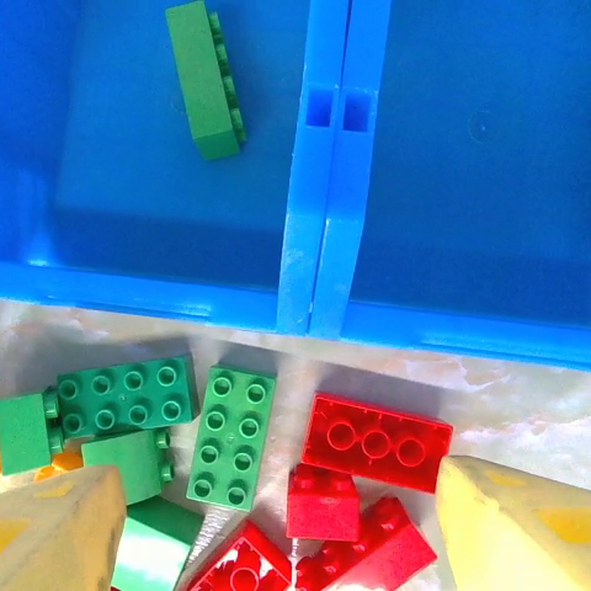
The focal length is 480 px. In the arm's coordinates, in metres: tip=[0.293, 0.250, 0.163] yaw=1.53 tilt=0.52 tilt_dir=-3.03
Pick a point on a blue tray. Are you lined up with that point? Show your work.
Blue tray: at (310, 246)
Going straight down, the gripper lands at: (303, 391)
Gap right in the picture ≈ 0.007 m
Gap up in the picture ≈ 0.055 m
Picture right, in the arm's axes = (cos(yaw), sin(yaw)) = (cos(1.53), sin(1.53)) = (0.041, 0.999)
Picture up, in the arm's axes = (-sin(yaw), cos(yaw)) = (-0.999, 0.041)
Move = gap right × picture right + gap up × picture up = 0.007 × (0.041, 0.999) + 0.055 × (-0.999, 0.041) = (-0.055, 0.009) m
Target = tip + move = (0.293, 0.250) + (-0.055, 0.009) = (0.238, 0.259) m
Distance to move = √((-0.055)² + 0.009²) = 0.056 m
Lined up (within 0.02 m)? 0.056 ≥ 0.02, so no
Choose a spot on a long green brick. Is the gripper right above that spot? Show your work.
Long green brick: at (203, 80)
Going straight down, the gripper lands at: (303, 391)
Gap right in the picture ≈ -0.041 m
Gap up in the picture ≈ 0.145 m
Picture right, in the arm's axes = (cos(yaw), sin(yaw)) = (cos(1.53), sin(1.53)) = (0.041, 0.999)
Picture up, in the arm's axes = (-sin(yaw), cos(yaw)) = (-0.999, 0.041)
Move = gap right × picture right + gap up × picture up = -0.041 × (0.041, 0.999) + 0.145 × (-0.999, 0.041) = (-0.147, -0.035) m
Target = tip + move = (0.293, 0.250) + (-0.147, -0.035) = (0.146, 0.215) m
Distance to move = √((-0.147)² + (-0.035)²) = 0.151 m
Lined up (within 0.02 m)? 0.151 ≥ 0.02, so no
